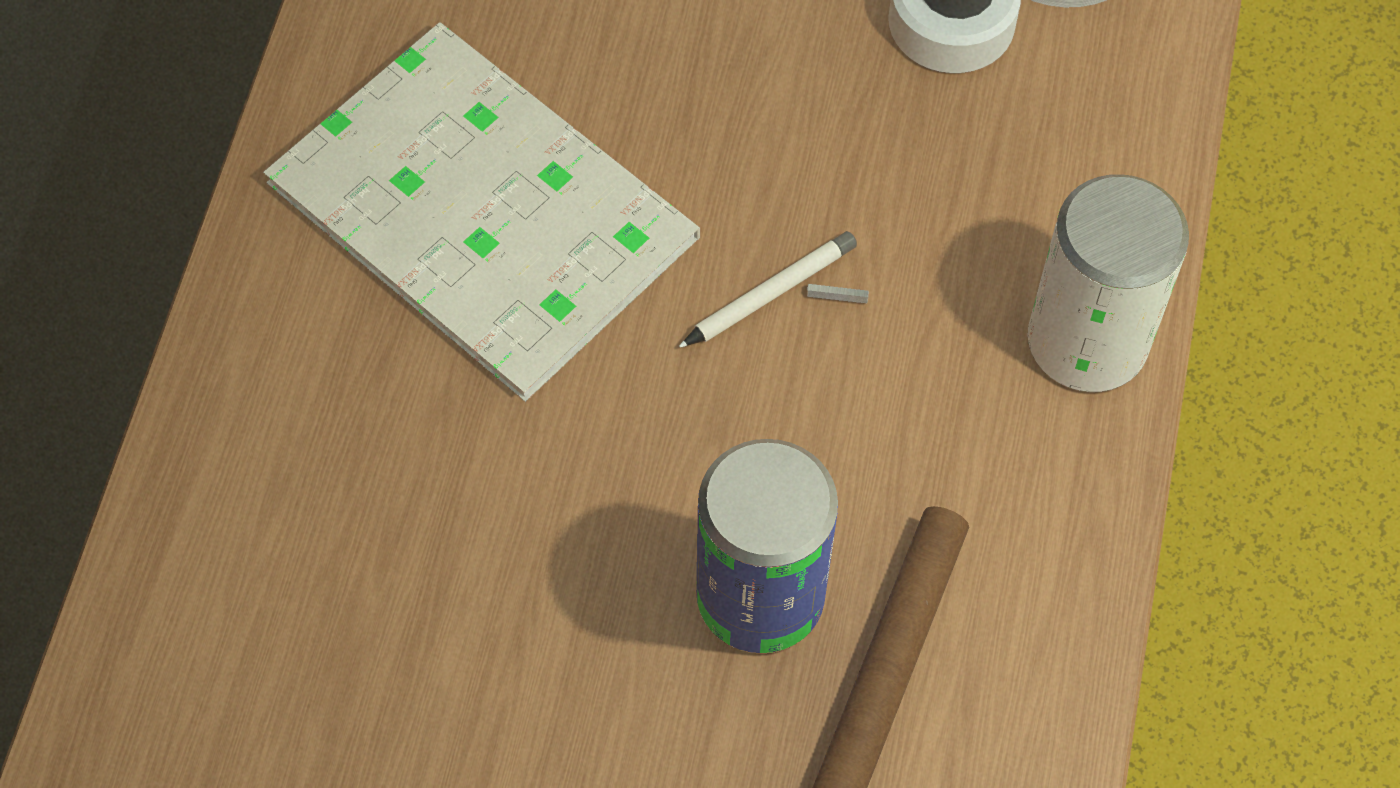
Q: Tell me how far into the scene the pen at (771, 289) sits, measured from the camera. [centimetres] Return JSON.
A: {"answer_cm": 132}
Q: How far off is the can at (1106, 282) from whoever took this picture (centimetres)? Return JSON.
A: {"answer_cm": 120}
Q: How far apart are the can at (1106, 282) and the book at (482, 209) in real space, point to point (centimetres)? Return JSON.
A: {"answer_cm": 35}
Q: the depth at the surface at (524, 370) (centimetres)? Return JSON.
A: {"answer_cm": 130}
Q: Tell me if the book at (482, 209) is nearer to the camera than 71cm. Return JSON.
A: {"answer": false}
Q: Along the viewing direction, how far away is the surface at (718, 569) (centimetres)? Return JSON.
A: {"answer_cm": 116}
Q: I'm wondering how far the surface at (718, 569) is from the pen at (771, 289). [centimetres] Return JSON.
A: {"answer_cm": 22}
